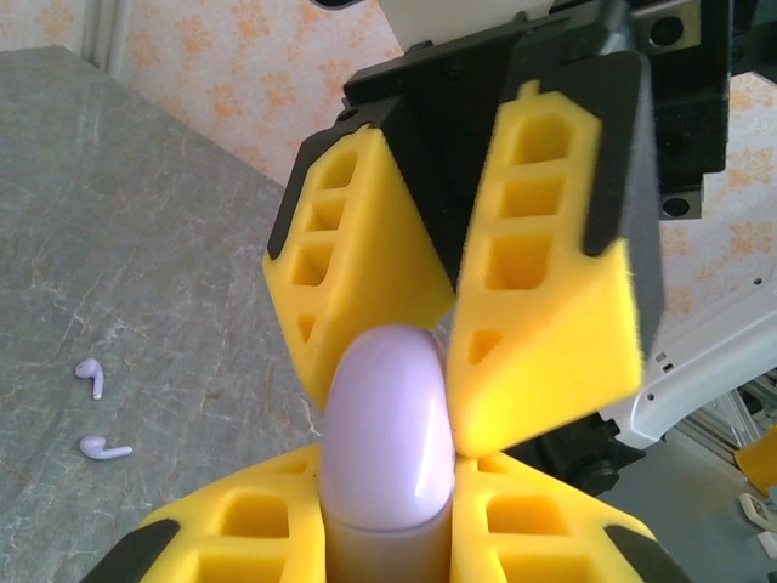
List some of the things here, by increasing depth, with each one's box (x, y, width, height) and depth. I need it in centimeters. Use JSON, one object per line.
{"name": "purple wireless earbud", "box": [79, 435, 53, 25], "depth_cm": 32.6}
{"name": "purple wireless earbud", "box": [75, 358, 29, 42], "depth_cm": 36.1}

